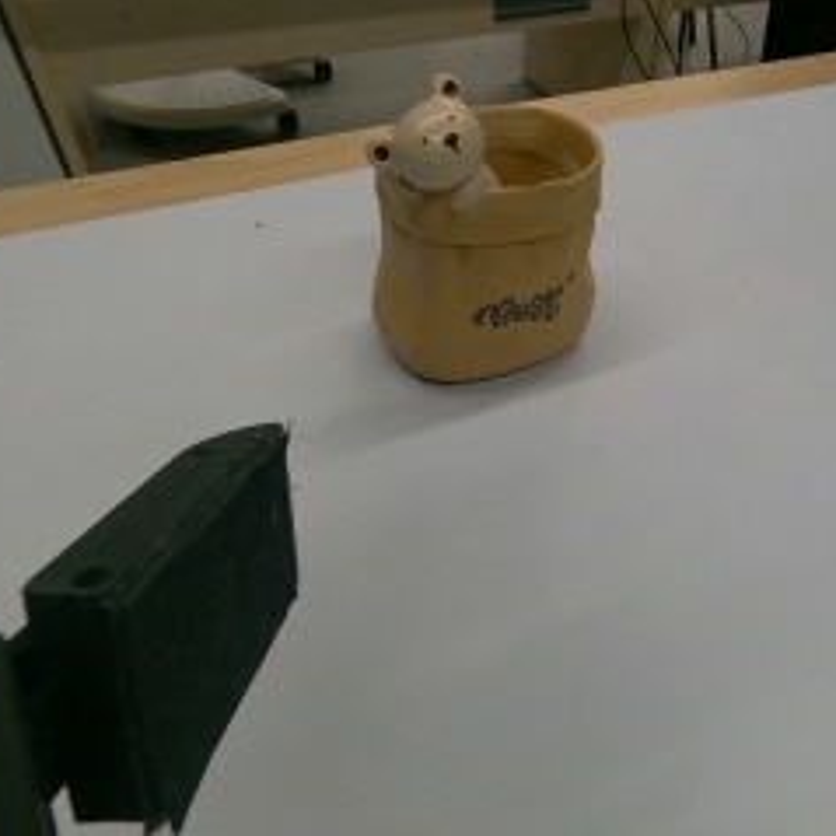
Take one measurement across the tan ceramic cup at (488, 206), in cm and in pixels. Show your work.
Actual size ≈ 10.1 cm
Opposite edges: (483, 377), (492, 108)
Size in the image = √((492 - 483)² + (377 - 108)²) = 269 px
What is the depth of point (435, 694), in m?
0.199
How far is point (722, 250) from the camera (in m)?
0.363
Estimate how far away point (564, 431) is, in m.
0.271
